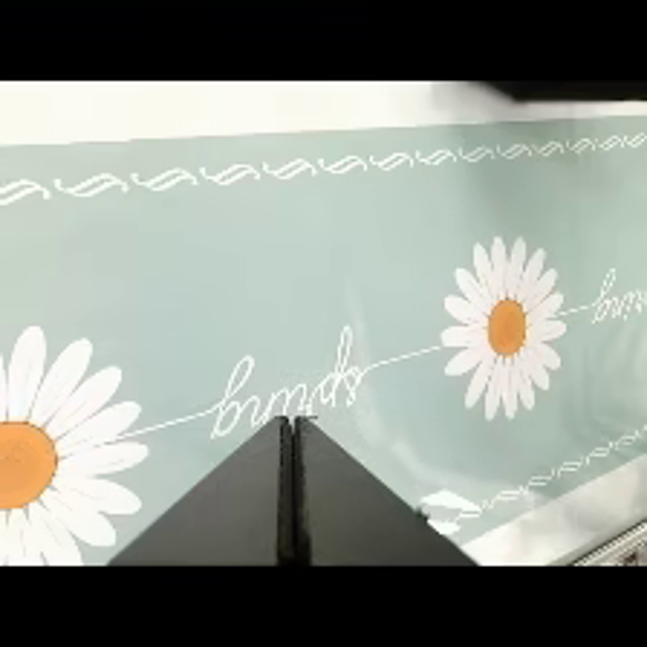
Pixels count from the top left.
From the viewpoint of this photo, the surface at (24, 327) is 0.29 meters away.
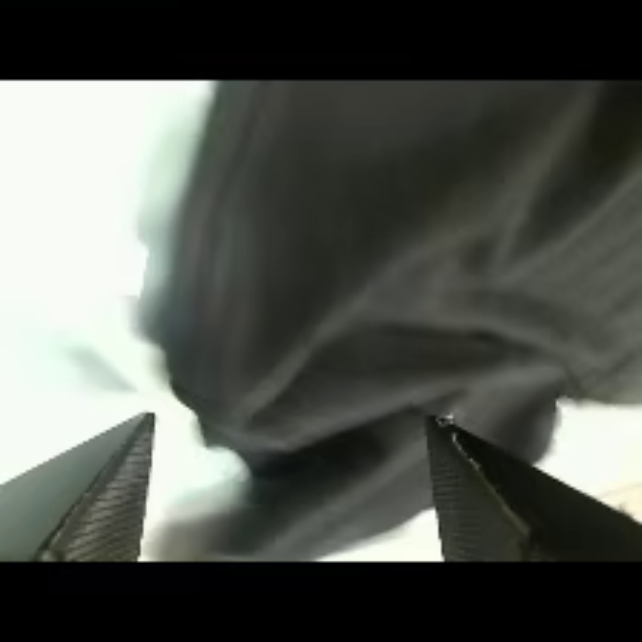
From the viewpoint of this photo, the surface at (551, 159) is 0.20 meters away.
